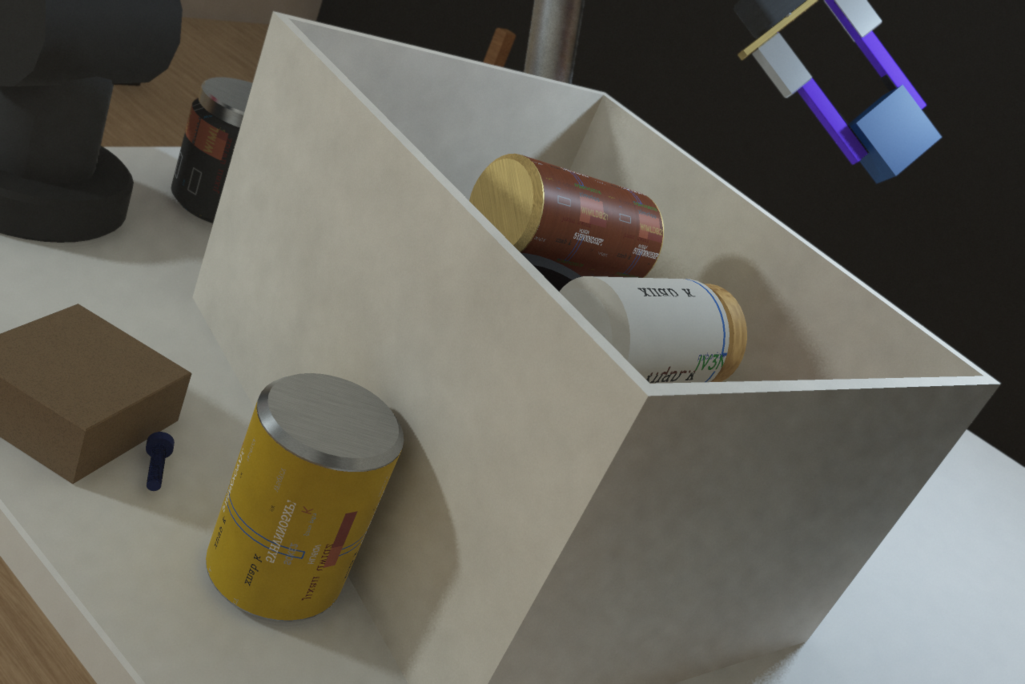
Query: In this picture, how far from the camera is the box near (83, 391), in m?
Result: around 0.533 metres
Query: Depth check: which is nearer the camera, point (210, 58) or point (335, 310)?
Result: point (335, 310)
Query: Which is further into the scene, the block near (893, 134) or the can near (570, 217)?
Result: the block
Query: What's the depth to the bolt near (158, 455), in m?
Result: around 0.554 metres
Query: From where this photo was taken, how far away is point (350, 161), in m?
Result: around 0.552 metres
Query: What's the depth of point (227, 238) in this frame, in m?
Result: around 0.679 metres
Query: Not the pixel distance, the real one: how far is the block near (893, 134) from the bolt near (158, 455), in m?
Result: around 0.608 metres
